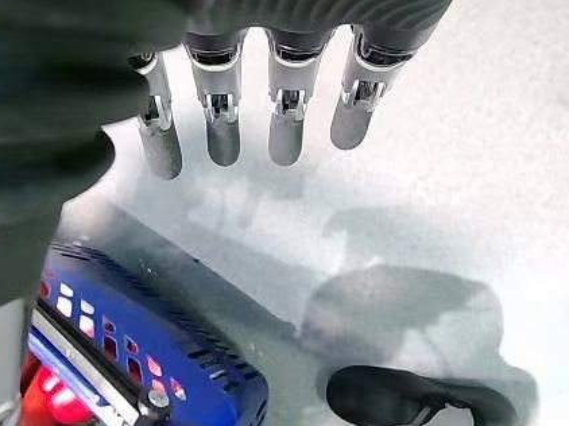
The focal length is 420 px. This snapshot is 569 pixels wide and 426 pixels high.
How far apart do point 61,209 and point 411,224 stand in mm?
508

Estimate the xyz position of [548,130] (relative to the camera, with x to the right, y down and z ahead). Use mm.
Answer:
(293, -90, 520)

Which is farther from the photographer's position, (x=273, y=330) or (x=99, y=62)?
(x=273, y=330)

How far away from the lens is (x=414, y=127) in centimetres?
54.6

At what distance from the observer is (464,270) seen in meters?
0.521

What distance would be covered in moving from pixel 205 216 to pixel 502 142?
372mm

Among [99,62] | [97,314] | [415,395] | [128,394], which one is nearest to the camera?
[99,62]

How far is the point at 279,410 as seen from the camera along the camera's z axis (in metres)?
0.553

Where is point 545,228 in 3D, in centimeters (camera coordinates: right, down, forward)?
(29.1, 2.0, 51.0)

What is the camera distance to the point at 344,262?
547mm

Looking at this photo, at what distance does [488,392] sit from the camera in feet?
1.657

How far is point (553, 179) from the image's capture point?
0.514 m

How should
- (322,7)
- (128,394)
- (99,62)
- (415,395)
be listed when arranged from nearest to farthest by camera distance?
1. (99,62)
2. (322,7)
3. (128,394)
4. (415,395)

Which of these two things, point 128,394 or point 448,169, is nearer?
point 128,394

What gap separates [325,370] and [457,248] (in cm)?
22.1

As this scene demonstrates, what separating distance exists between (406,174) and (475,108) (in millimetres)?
104

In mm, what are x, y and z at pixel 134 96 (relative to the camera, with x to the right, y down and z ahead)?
(-22, -17, 64)

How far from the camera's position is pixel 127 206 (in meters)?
0.614

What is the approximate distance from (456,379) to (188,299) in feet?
1.178

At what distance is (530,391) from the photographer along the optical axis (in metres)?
0.499

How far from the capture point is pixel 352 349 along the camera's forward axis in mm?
539

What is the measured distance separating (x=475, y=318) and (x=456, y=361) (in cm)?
5.6

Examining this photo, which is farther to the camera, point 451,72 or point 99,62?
point 451,72
